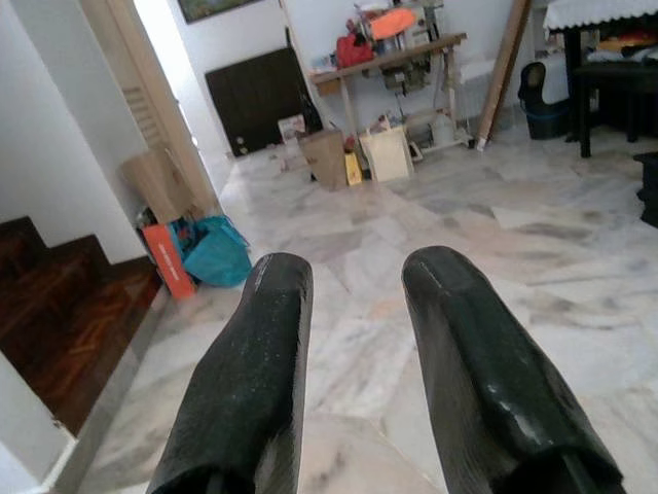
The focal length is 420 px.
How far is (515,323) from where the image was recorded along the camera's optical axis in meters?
0.069

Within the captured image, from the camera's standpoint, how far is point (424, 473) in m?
0.925

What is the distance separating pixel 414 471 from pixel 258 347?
1.018 m

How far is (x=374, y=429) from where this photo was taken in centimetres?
105.9

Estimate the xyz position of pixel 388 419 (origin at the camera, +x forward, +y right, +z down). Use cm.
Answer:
(107.7, 13.6, 44.7)

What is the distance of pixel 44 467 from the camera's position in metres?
1.135

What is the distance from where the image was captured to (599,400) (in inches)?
38.20

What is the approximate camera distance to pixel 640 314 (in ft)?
3.819

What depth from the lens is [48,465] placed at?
3.773ft

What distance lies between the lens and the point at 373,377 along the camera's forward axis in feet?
4.010

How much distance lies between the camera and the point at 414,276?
0.309 ft

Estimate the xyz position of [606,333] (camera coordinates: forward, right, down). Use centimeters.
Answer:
(113.6, 73.9, 23.8)

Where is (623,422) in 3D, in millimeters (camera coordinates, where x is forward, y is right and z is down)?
(917, 633, 387)
